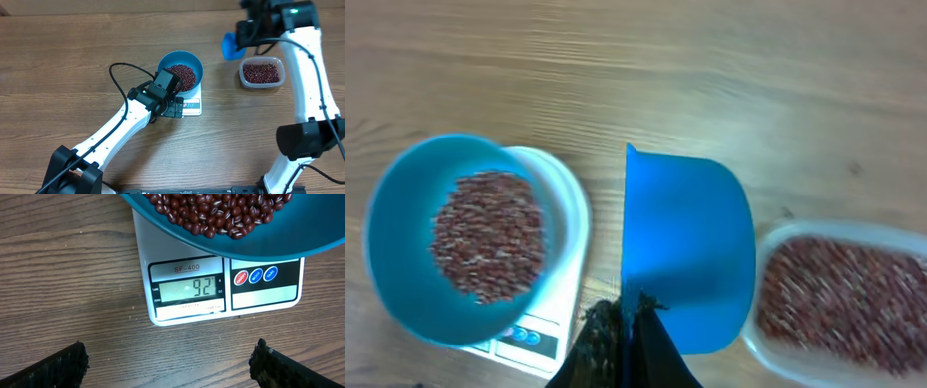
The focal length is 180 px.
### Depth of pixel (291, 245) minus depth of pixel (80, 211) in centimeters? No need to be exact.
-7cm.

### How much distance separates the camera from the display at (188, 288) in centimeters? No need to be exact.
That's 16cm.

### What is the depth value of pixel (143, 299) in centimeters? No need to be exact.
Maybe 18cm.

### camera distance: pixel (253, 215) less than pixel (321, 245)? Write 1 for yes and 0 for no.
0

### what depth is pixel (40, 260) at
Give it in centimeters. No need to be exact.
17cm, roughly.

